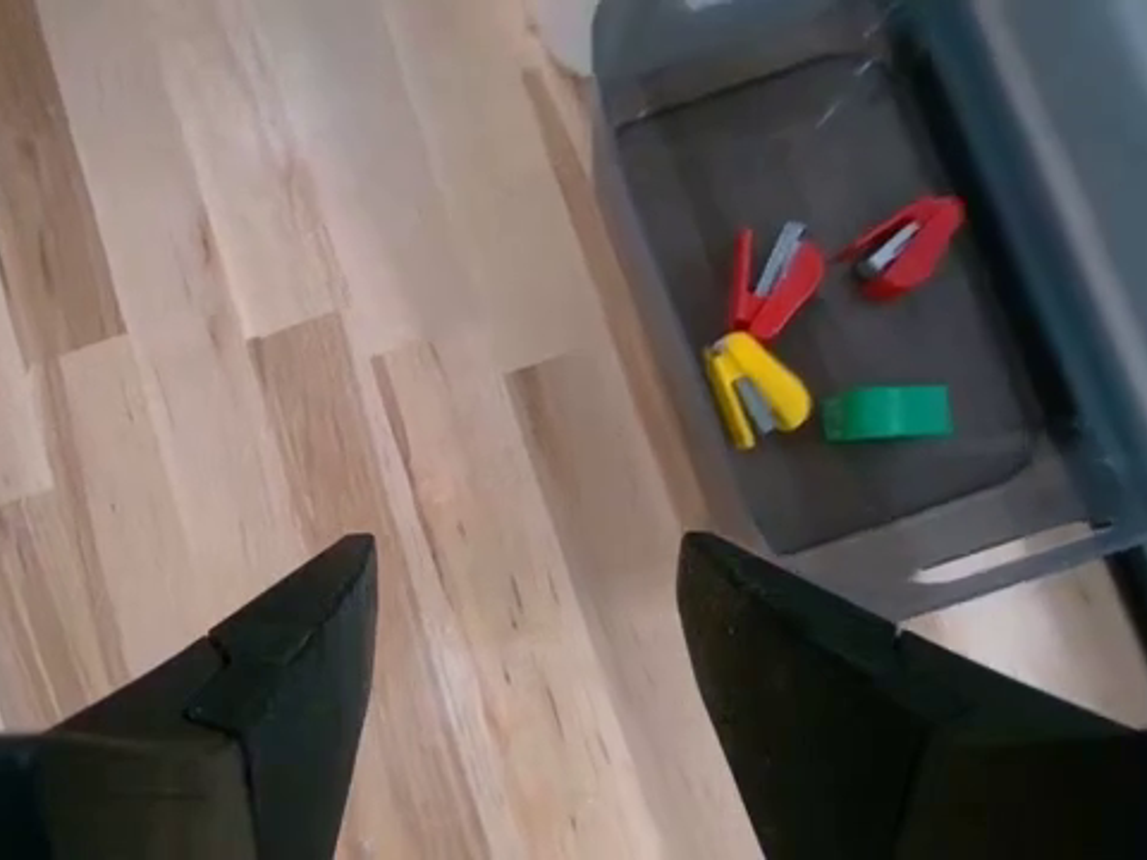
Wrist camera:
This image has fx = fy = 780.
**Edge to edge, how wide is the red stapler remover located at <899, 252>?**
~2.4 centimeters

